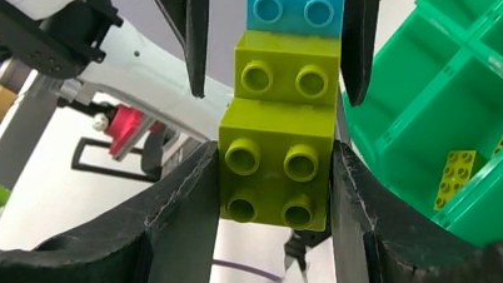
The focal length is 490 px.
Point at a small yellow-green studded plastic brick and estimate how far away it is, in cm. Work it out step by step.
Position in the image: (274, 144)
Endpoints: (268, 223), (279, 103)
Size in the image = sqrt((279 - 268)**2 + (223 - 103)**2) = 121 px
Physical size ~ 3.5 cm
Depth = focal length * physical size / size in the image = 490 * 3.5 / 121 = 14.2 cm
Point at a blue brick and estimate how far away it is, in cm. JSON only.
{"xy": [288, 3], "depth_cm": 15.4}
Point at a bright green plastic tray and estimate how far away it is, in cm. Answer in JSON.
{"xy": [477, 65], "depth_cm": 46.2}
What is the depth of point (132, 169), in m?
1.87
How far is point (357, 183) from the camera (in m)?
0.10
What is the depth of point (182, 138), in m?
1.23
